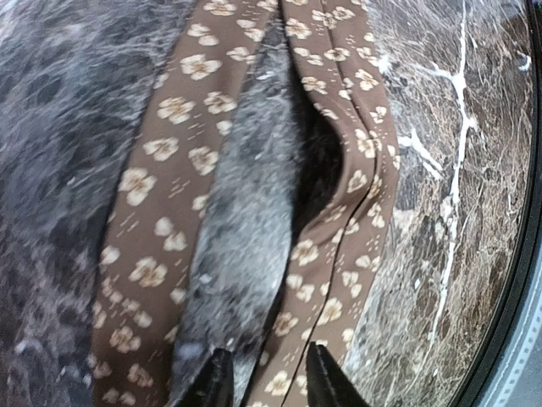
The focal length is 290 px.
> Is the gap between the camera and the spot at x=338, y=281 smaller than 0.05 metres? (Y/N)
N
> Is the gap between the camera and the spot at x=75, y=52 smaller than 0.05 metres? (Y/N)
N
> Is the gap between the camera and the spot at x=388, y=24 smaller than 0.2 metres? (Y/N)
Y
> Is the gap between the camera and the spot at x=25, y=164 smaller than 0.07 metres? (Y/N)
N
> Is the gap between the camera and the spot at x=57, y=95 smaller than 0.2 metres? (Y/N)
Y
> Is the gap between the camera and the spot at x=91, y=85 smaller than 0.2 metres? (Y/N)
Y
